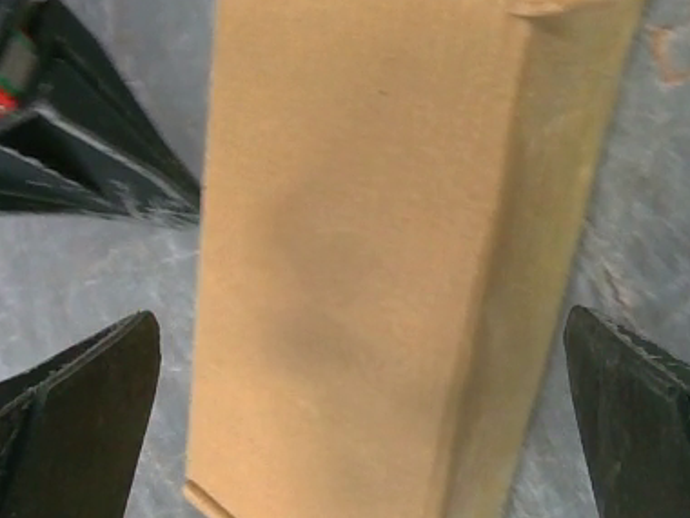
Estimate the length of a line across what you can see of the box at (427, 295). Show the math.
Real size ~ 10.2 cm
Edges: (200, 275), (558, 307)
Size in pixels = sqrt((558 - 200)**2 + (307 - 275)**2) = 359 px
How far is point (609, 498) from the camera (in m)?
0.125
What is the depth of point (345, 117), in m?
0.165
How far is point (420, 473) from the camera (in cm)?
17.1
